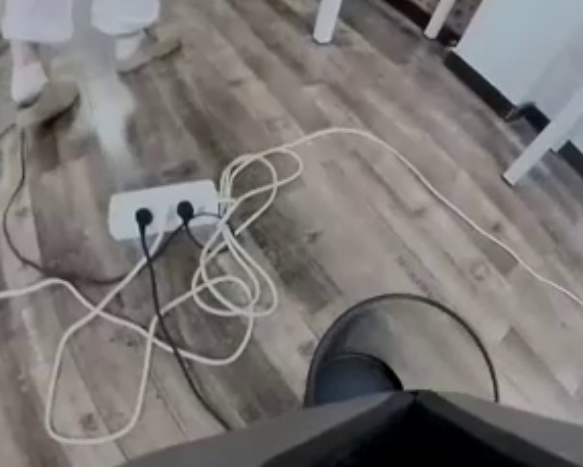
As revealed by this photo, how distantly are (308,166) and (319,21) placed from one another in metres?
0.714

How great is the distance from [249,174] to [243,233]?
0.541 feet

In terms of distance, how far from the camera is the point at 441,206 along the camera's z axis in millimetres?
782

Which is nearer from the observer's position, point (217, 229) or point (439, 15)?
point (217, 229)

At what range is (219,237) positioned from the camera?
0.671m

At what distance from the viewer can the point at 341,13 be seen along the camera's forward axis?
4.491ft

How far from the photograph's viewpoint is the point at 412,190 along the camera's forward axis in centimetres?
80.1

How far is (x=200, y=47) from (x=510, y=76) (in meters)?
1.220

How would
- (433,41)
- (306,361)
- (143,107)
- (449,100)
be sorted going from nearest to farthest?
1. (306,361)
2. (143,107)
3. (449,100)
4. (433,41)

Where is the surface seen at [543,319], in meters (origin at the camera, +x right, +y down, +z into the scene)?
(0.653, 0.239, 0.613)

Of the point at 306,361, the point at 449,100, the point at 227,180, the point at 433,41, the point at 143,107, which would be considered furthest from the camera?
the point at 433,41

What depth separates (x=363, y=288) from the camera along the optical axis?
0.641 metres

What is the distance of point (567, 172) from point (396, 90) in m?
0.845

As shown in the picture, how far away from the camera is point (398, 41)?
51.04 inches

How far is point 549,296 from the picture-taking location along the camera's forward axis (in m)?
0.649

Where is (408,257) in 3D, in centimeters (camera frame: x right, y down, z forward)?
(27.2, 5.8, 68.8)

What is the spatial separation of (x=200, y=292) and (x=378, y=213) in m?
0.442

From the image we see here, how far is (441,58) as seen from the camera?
4.201ft

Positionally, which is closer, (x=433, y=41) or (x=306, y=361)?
(x=306, y=361)

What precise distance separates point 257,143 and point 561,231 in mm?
1031

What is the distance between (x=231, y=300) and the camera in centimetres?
61.4

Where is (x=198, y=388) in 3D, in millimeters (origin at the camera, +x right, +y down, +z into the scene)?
(-173, 262, 527)
